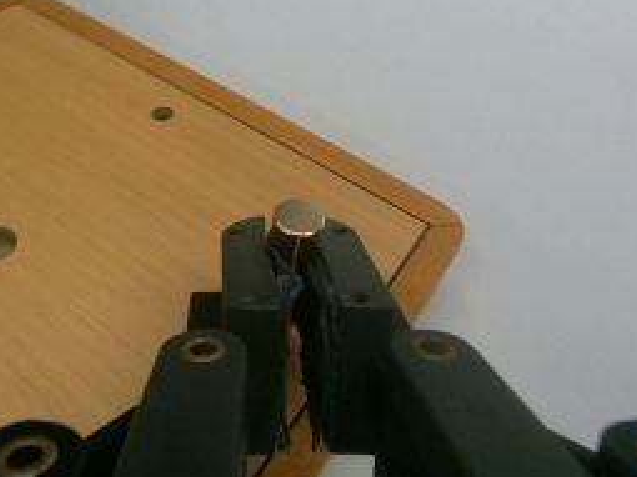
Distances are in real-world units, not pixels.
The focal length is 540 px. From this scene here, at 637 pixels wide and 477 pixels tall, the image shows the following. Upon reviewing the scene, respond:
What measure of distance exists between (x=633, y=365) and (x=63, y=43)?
0.192 metres

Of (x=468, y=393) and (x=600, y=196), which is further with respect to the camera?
(x=600, y=196)

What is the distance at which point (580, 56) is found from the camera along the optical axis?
23.1 centimetres

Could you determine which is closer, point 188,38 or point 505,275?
point 505,275

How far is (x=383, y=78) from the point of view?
207mm

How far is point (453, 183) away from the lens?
180mm

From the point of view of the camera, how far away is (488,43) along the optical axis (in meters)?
0.228

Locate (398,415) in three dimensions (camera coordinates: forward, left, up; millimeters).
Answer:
(68, -9, -22)

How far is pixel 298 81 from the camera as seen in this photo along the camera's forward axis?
201mm

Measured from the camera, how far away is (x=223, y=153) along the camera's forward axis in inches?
5.90

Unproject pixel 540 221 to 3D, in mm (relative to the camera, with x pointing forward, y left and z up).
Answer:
(175, -66, 5)

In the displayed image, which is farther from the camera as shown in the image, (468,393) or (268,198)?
(268,198)

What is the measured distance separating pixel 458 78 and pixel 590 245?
3.09 inches

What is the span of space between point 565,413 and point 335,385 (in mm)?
88

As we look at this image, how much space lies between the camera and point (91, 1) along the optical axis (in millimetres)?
211

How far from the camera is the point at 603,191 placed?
187 millimetres
